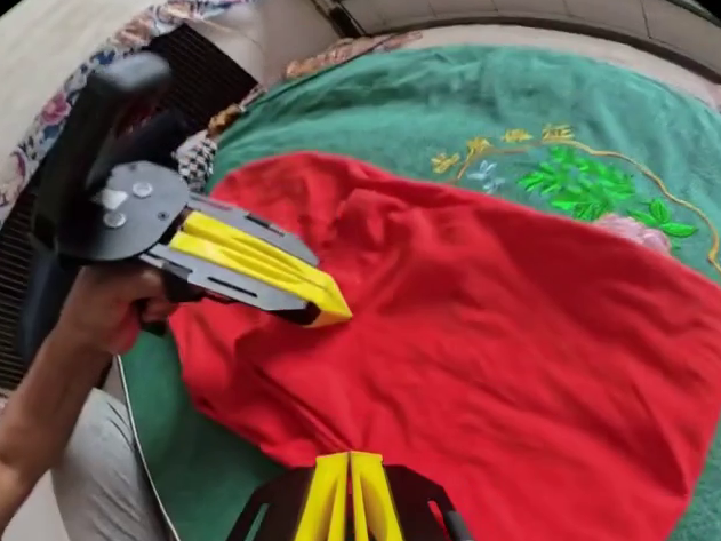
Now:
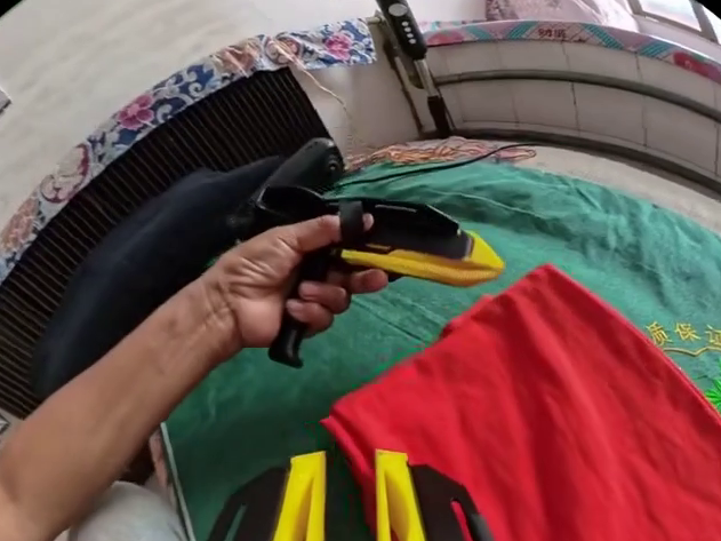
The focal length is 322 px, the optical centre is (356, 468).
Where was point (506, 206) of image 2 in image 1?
[367, 87]
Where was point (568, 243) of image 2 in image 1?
[415, 99]
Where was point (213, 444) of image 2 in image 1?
[141, 356]
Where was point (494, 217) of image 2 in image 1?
[358, 100]
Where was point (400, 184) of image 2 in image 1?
[290, 96]
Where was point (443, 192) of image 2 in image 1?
[319, 92]
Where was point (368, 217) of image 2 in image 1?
moved
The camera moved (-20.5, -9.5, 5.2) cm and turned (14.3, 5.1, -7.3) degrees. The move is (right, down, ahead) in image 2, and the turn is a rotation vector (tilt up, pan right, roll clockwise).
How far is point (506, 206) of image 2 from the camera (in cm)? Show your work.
In image 1: (367, 87)
Lens distortion: too large to triangulate
Estimated depth ≈ 42.4 cm
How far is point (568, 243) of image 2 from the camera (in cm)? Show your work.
In image 1: (415, 99)
Lens distortion: too large to triangulate
Estimated depth ≈ 35.9 cm
